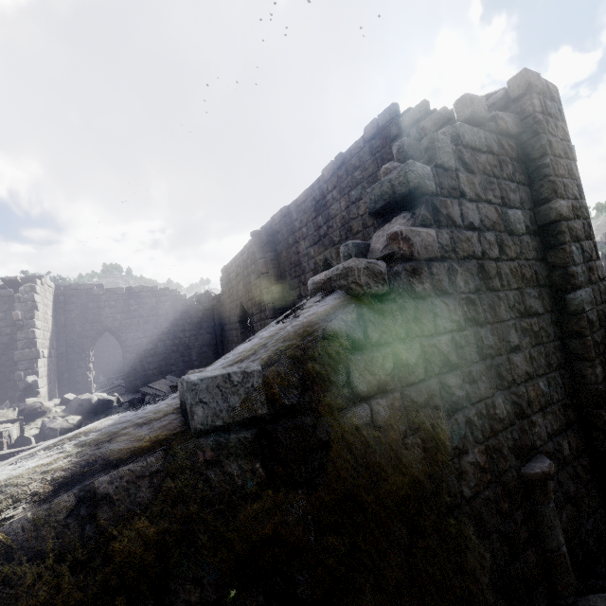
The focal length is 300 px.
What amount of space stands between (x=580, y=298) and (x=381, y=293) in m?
3.78

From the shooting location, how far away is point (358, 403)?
256cm

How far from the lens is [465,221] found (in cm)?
391

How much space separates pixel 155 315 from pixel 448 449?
65.8ft

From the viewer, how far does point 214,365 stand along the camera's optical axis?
2521 millimetres

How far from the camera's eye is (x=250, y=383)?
84.0 inches

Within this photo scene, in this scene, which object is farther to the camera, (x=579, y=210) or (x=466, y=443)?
(x=579, y=210)

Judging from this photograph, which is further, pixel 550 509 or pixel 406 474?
pixel 550 509

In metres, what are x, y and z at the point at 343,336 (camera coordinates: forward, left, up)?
(2.61, -0.35, -0.29)

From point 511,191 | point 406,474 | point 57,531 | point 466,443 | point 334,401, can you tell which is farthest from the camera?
point 511,191

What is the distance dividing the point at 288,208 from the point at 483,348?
970 cm

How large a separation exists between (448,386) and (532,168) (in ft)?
13.6

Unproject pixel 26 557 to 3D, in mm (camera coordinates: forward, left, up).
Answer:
(1396, 1276, -1172)

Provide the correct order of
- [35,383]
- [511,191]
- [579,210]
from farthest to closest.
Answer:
[35,383] → [579,210] → [511,191]

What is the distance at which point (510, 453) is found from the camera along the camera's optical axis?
3.58 m

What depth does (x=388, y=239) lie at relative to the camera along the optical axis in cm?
338

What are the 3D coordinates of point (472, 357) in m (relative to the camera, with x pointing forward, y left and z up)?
(3.54, -1.98, -0.64)

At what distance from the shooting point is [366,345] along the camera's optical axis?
2.73m

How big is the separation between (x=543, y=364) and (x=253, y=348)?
4.27 meters

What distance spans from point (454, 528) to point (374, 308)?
217 centimetres

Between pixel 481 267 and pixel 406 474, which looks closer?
pixel 406 474

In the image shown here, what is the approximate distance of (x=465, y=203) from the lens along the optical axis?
397 centimetres

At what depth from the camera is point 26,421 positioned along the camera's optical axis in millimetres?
10297
